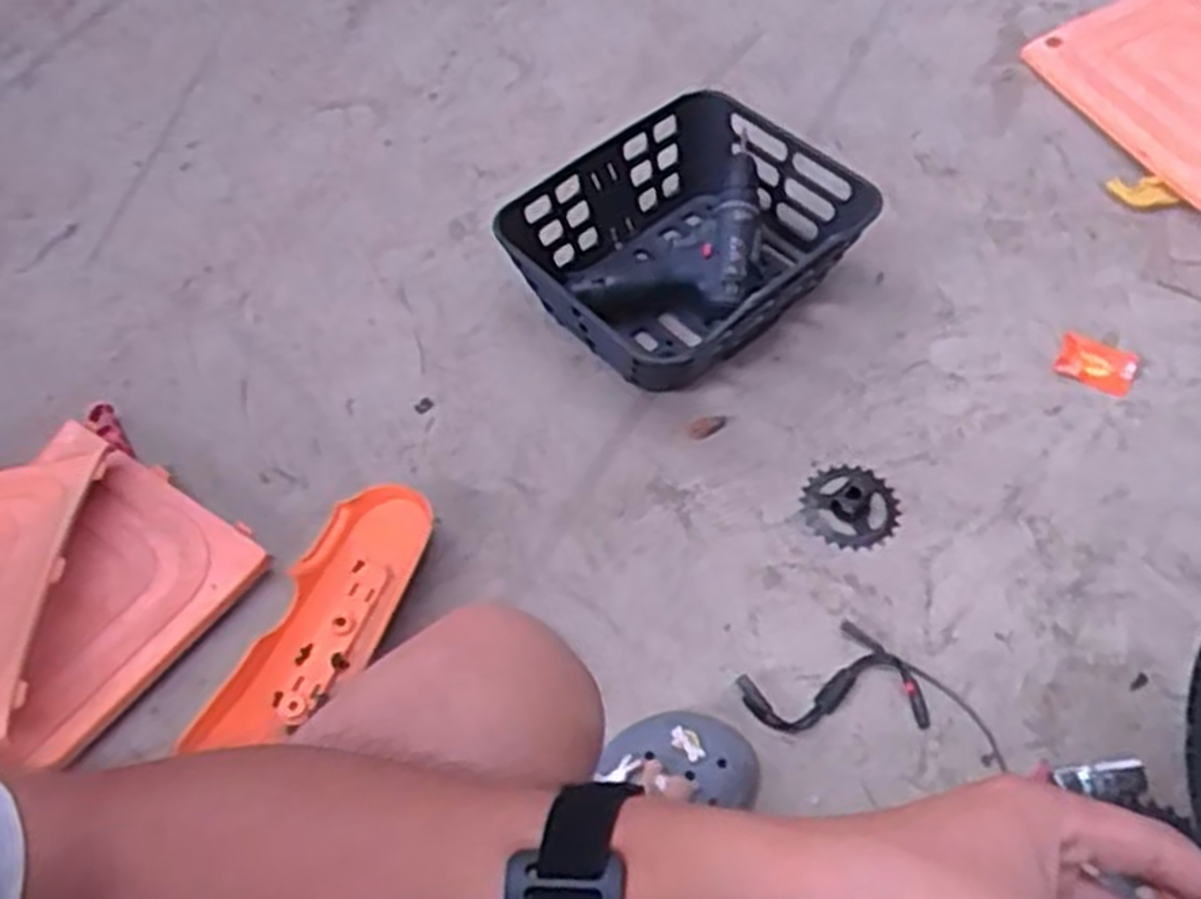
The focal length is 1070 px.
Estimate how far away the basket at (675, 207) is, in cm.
109.2
